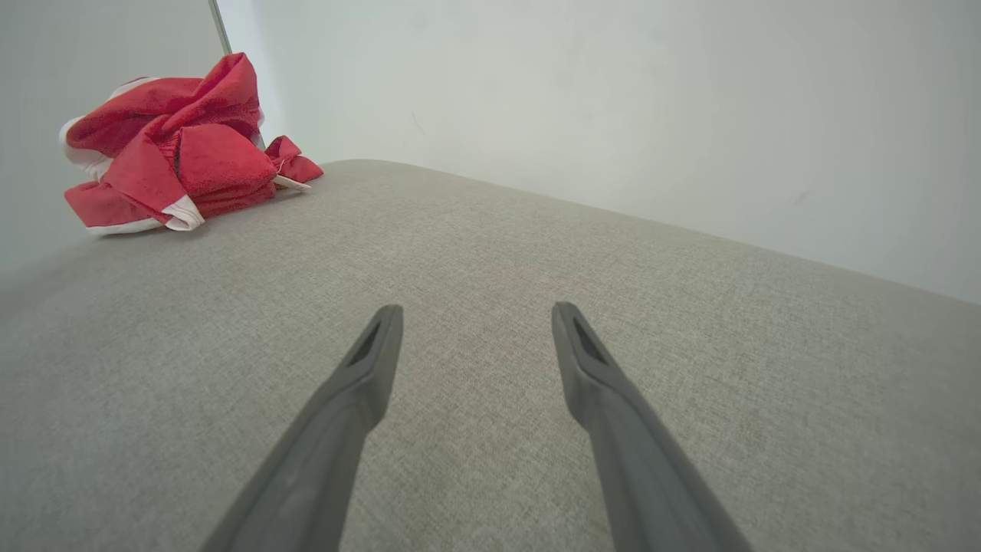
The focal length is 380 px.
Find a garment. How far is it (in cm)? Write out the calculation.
Pixel: (172, 159)
Edge pixels: (152, 78), (206, 217)
Size in pixels = sqrt((206 - 152)^2 + (217 - 78)^2) = 149 px
Real size: about 13.3 cm
Distance = focal length * real size / size in pixels = 380 * 13.3 / 149 = 33.9 cm
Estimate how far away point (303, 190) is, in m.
0.39
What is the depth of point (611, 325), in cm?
19.1
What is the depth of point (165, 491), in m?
0.14
